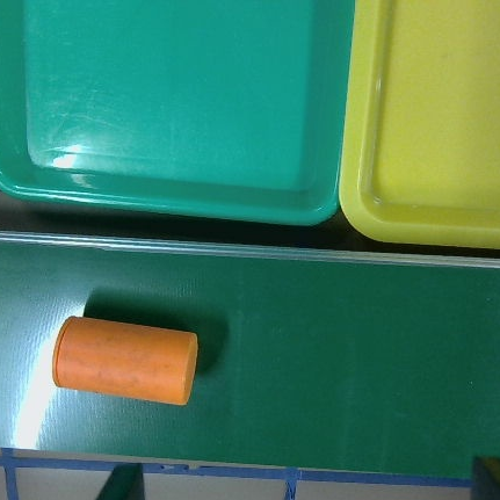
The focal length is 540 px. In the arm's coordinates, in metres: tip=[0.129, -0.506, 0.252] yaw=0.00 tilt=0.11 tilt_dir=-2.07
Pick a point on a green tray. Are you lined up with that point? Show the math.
Green tray: at (198, 107)
Where the gripper would land: (298, 310)
Offset right in the picture: about -0.067 m
Offset up in the picture: about 0.131 m
Picture right, in the arm's axes = (cos(yaw), sin(yaw)) = (cos(0.00), sin(0.00)) = (1.000, 0.000)
Picture up, in the arm's axes = (-sin(yaw), cos(yaw)) = (0.000, 1.000)
Move = offset right * picture right + offset up * picture up = -0.067 * (1.000, 0.000) + 0.131 * (0.000, 1.000) = (-0.067, 0.131) m
Target = tip + move = (0.129, -0.506) + (-0.067, 0.131) = (0.062, -0.375) m
Length of the move = sqrt((-0.067)^2 + 0.131^2) = 0.147 m
Lined up (within 0.02 m)? 0.147 >= 0.02, so no
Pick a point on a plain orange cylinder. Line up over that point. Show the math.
Plain orange cylinder: at (129, 360)
Where the gripper would land: (298, 310)
Offset right in the picture: about -0.101 m
Offset up in the picture: about -0.021 m
Picture right, in the arm's axes = (cos(yaw), sin(yaw)) = (cos(0.00), sin(0.00)) = (1.000, 0.000)
Picture up, in the arm's axes = (-sin(yaw), cos(yaw)) = (0.000, 1.000)
Move = offset right * picture right + offset up * picture up = -0.101 * (1.000, 0.000) + (-0.021) * (0.000, 1.000) = (-0.101, -0.021) m
Target = tip + move = (0.129, -0.506) + (-0.101, -0.021) = (0.028, -0.527) m
Length of the move = sqrt((-0.101)^2 + (-0.021)^2) = 0.103 m
Lined up before moving (within 0.02 m)? 0.103 >= 0.02, so no
